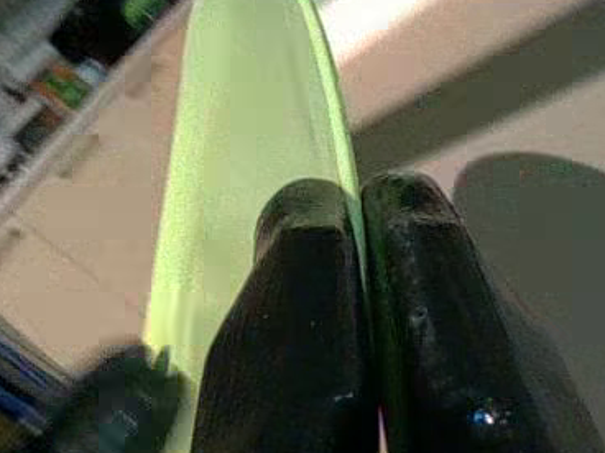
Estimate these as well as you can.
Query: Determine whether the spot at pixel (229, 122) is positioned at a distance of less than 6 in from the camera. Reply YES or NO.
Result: NO
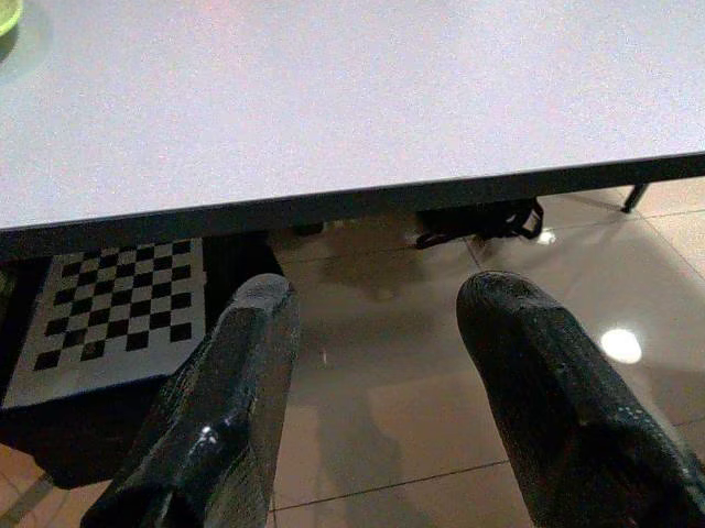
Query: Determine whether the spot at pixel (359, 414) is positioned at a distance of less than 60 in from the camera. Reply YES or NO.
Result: YES
